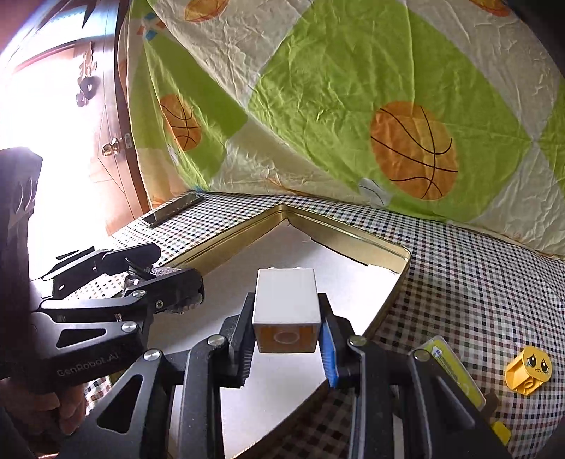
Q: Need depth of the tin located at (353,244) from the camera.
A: 25.3cm.
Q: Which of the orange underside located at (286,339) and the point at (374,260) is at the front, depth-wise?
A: The orange underside located at (286,339).
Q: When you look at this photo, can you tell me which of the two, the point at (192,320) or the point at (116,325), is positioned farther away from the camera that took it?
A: The point at (192,320).
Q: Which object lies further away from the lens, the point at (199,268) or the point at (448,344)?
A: The point at (199,268).
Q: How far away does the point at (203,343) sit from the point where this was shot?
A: 7.4cm.
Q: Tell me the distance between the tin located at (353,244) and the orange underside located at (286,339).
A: 18.2cm.
